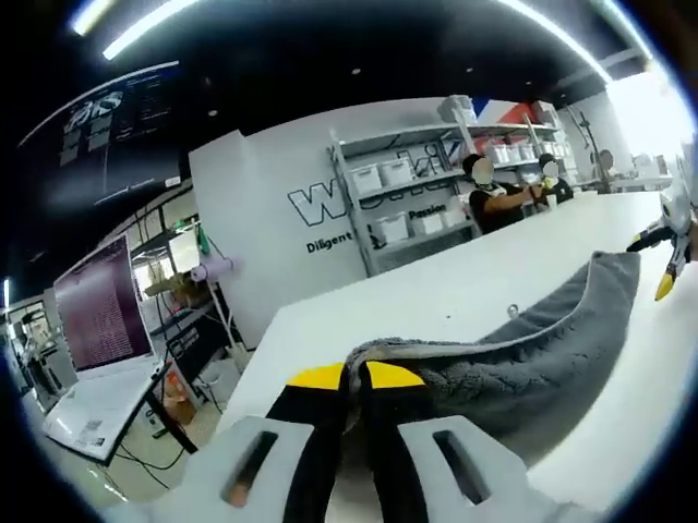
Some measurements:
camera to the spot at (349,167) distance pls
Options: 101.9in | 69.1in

101.9in

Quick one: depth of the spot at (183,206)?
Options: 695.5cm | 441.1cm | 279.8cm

279.8cm

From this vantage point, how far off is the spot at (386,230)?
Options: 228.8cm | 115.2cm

228.8cm

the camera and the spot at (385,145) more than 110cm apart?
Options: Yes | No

Yes

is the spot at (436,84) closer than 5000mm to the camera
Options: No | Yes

Yes

